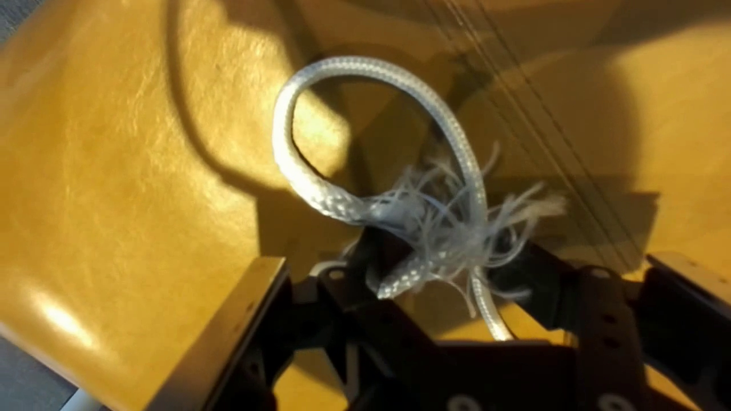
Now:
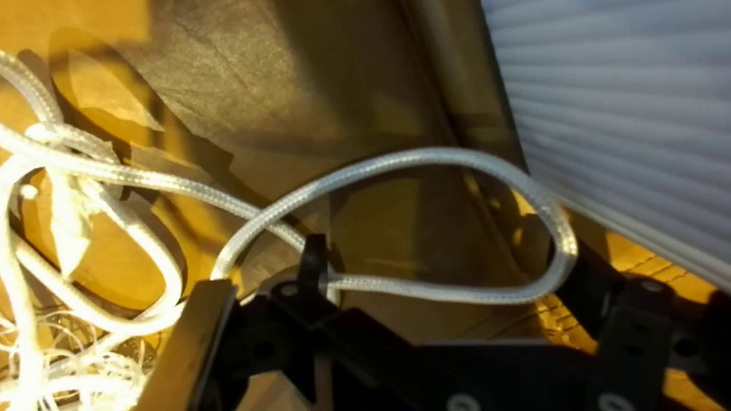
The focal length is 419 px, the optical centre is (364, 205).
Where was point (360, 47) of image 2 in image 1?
out of view
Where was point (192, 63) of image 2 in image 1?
out of view
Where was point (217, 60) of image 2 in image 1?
out of view
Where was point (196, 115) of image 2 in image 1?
out of view
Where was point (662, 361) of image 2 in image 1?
on the gripper
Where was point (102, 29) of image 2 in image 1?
out of view
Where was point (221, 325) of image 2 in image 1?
on the gripper
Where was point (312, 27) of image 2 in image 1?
out of view
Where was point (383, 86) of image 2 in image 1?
out of view
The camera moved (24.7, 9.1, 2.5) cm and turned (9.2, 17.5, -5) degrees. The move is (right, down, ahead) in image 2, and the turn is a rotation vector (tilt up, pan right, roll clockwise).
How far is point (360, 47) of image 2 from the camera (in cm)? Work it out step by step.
In image 1: out of view, so can't triangulate
Estimated depth ≈ 15.8 cm
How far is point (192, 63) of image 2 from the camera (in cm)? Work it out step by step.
In image 1: out of view, so can't triangulate
Estimated depth ≈ 15.2 cm
